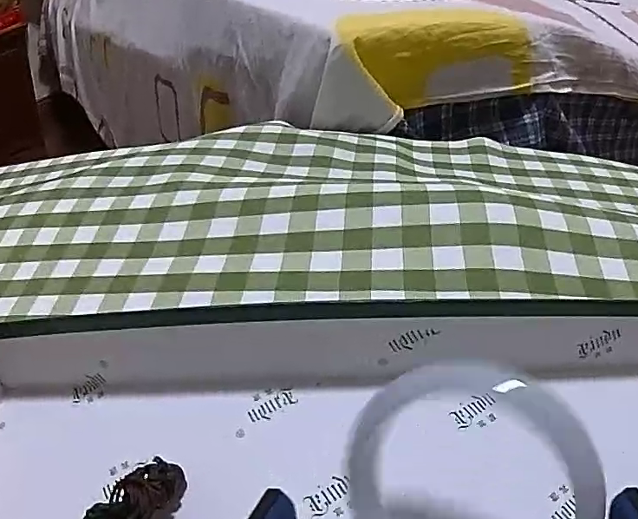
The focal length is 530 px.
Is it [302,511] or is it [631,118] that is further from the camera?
[631,118]

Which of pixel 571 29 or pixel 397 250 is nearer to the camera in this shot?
pixel 397 250

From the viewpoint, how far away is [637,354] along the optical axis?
0.181 metres

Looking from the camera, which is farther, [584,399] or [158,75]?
[158,75]

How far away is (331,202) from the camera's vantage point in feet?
0.927

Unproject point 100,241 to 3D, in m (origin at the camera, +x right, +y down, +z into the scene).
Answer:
(-0.124, -0.014, 0.284)

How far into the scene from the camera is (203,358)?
0.186 metres

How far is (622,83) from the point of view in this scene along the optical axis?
0.602m

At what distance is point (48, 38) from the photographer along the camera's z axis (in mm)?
1795

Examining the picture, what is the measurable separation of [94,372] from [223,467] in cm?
6.7

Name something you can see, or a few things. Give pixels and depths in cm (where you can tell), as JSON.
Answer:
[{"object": "pale jade bangle", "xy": [477, 489]}, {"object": "white tray", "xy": [368, 345], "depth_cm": 18.3}]

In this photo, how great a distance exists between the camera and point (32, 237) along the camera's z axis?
29.5 cm

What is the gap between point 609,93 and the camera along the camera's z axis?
597 mm

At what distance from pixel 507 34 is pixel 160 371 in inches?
17.55

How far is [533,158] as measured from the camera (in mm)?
397

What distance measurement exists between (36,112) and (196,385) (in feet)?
6.606

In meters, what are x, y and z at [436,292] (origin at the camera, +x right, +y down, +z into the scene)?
(0.052, 0.015, 0.233)

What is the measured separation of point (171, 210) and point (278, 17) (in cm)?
25.2
